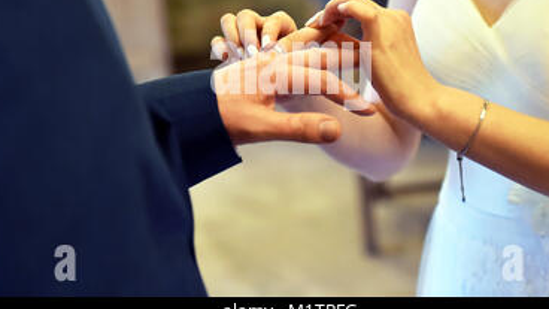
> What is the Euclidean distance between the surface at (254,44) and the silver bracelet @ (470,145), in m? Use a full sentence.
Measured in 3D, the distance from the surface at (254,44) to the silver bracelet @ (470,145) is 0.29 metres.
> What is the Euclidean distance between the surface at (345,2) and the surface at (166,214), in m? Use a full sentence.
Measured in 3D, the distance from the surface at (345,2) to the surface at (166,214) is 0.39 metres.
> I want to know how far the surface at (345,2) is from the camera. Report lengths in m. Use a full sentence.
The distance from the camera to the surface at (345,2) is 1.33 metres.
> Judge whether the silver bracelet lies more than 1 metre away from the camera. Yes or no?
yes
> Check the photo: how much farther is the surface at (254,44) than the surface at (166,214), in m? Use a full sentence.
Taking the surface at (166,214) as the reference, the surface at (254,44) is farther away by 0.30 metres.
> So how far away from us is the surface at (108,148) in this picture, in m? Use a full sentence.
By my estimate, the surface at (108,148) is 1.00 metres from the camera.
